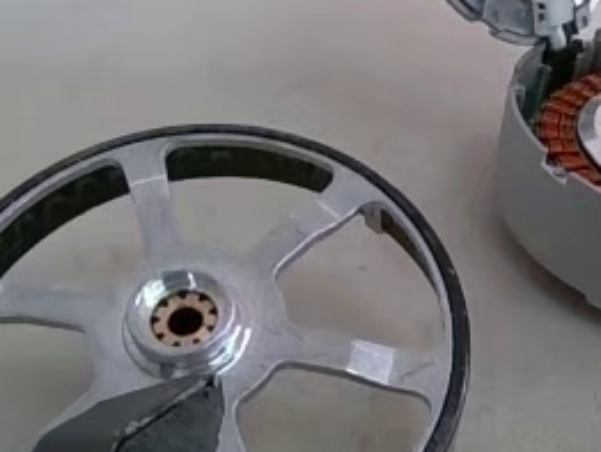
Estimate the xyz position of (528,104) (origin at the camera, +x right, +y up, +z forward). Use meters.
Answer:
(0.053, 0.028, 0.209)

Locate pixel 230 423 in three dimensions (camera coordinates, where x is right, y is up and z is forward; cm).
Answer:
(-1.0, -2.8, 12.7)

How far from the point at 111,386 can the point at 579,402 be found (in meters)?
0.084

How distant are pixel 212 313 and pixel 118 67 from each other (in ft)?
0.451

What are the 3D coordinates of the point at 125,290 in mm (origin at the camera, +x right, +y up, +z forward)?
(-26, -10, 140)

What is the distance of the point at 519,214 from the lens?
18.9 cm

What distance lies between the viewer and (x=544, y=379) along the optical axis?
166 millimetres

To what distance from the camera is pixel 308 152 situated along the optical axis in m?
0.158

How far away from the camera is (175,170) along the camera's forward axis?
0.166 m

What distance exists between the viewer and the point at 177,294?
0.451 ft

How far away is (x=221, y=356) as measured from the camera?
13.1 cm

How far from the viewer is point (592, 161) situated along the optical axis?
18.7cm

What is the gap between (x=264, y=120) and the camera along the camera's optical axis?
0.238 m

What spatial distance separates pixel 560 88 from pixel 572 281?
6.1 centimetres

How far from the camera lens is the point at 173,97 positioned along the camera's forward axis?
246 millimetres
